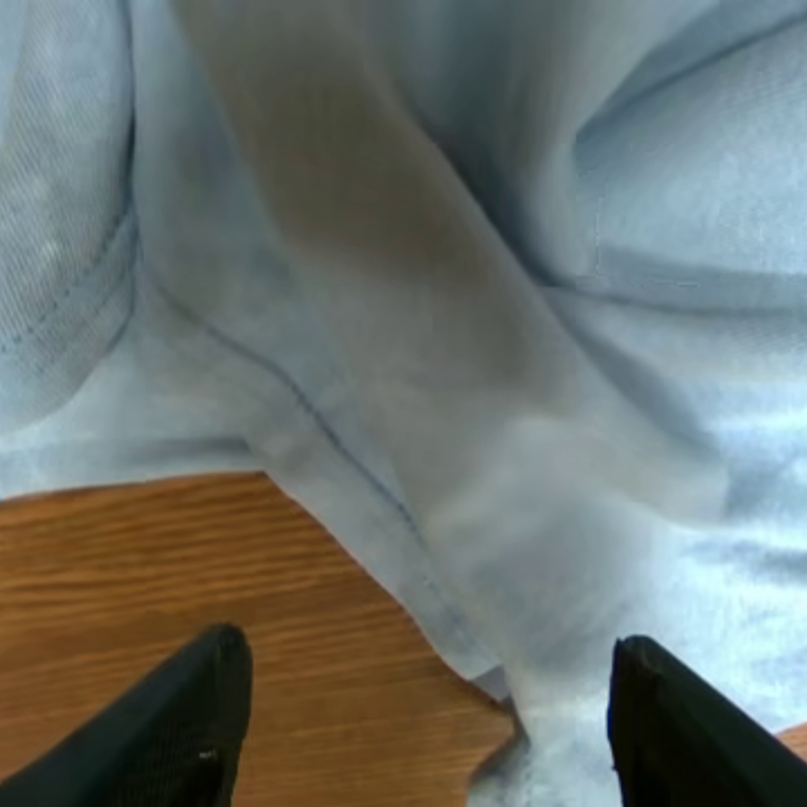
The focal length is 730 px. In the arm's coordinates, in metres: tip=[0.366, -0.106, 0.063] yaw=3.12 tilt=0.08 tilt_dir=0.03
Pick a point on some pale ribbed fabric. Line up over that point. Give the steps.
Pale ribbed fabric: pixel (639, 288)
Spot straight below the gripper: (456, 432)
Error right in the image ≈ 0.034 m
Error up in the image ≈ 0.031 m
Image right, in the arm's axes = (cos(yaw), sin(yaw)) = (cos(3.12), sin(3.12)) = (-1.000, 0.022)
Image up, in the arm's axes = (-sin(yaw), cos(yaw)) = (-0.022, -1.000)
Move = error right × image right + error up × image up = 0.034 × (-1.000, 0.022) + 0.031 × (-0.022, -1.000) = (-0.035, -0.030) m
New position = tip + move = (0.366, -0.106) + (-0.035, -0.030) = (0.331, -0.136) m
Length of the move = √((-0.035)² + (-0.030)²) = 0.046 m
Already lined up (within 0.02 m)? 0.046 ≥ 0.02, so no
